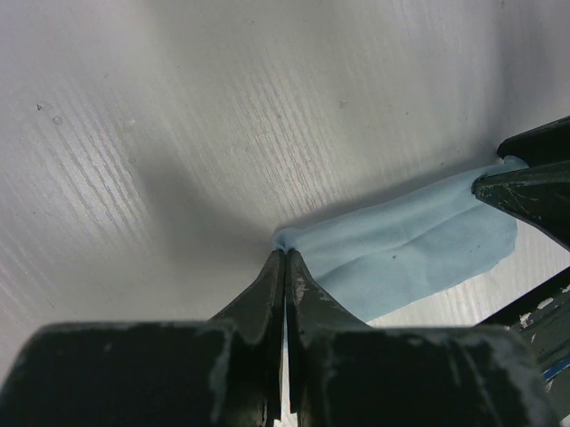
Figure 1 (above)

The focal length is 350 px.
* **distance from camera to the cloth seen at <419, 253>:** 0.17 metres
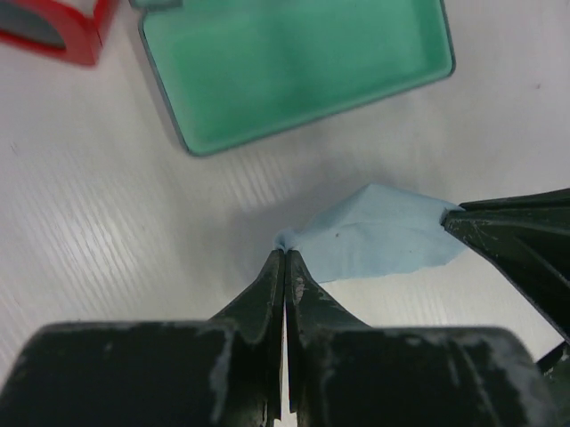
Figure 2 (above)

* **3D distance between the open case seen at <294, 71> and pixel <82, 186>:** 0.12 metres
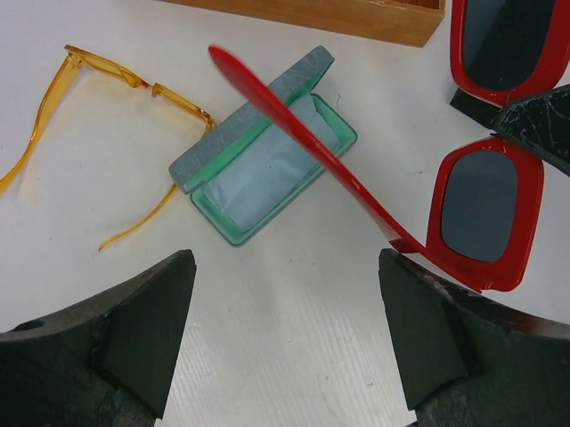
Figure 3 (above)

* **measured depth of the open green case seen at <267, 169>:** 0.33 metres
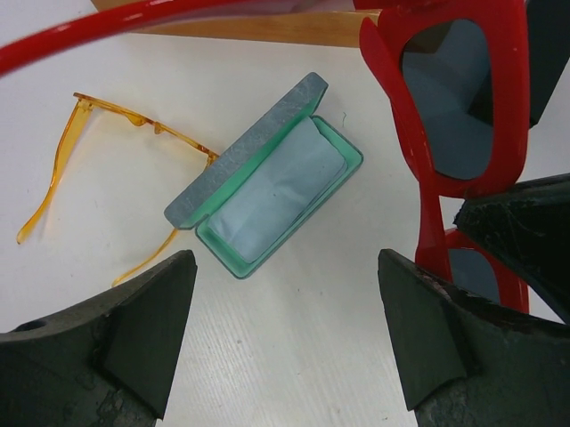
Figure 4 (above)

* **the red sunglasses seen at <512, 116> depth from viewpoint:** 0.10 metres
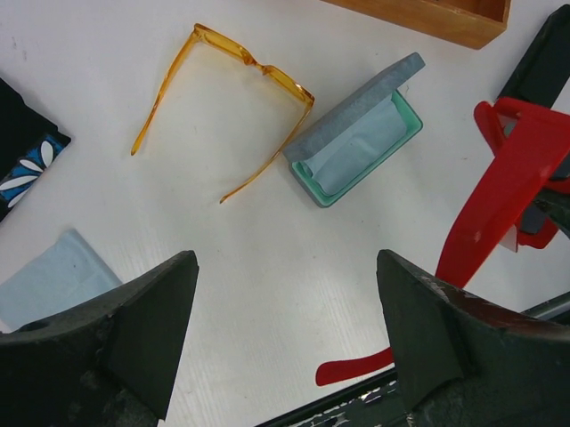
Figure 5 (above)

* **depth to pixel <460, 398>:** 0.08 metres
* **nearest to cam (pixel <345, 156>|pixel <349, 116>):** Pixel <349, 116>
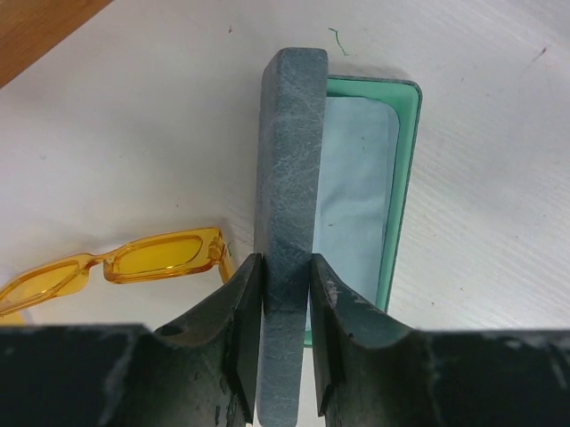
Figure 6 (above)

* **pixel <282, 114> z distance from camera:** 0.12 metres
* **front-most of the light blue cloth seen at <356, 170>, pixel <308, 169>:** Pixel <308, 169>
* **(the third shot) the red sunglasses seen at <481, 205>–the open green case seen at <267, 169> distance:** 0.21 metres
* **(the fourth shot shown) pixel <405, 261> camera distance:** 0.13 metres
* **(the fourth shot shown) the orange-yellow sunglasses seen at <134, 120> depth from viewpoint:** 0.32 metres
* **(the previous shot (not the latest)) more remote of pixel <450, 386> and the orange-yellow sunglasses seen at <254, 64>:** The orange-yellow sunglasses seen at <254, 64>
